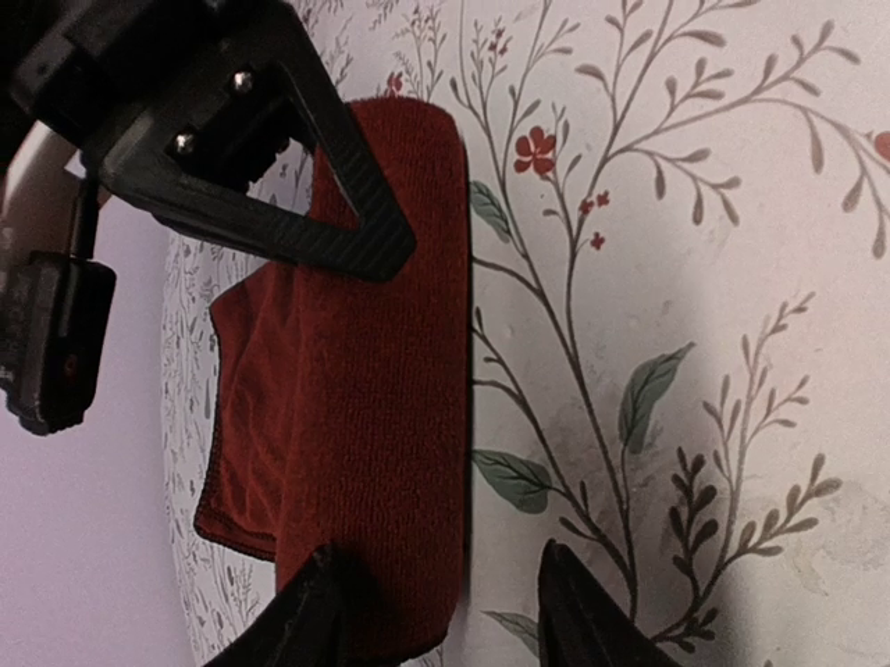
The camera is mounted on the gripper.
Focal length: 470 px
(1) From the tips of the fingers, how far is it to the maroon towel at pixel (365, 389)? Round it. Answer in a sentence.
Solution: The gap between the jaw tips and the maroon towel at pixel (365, 389) is about 2 inches.
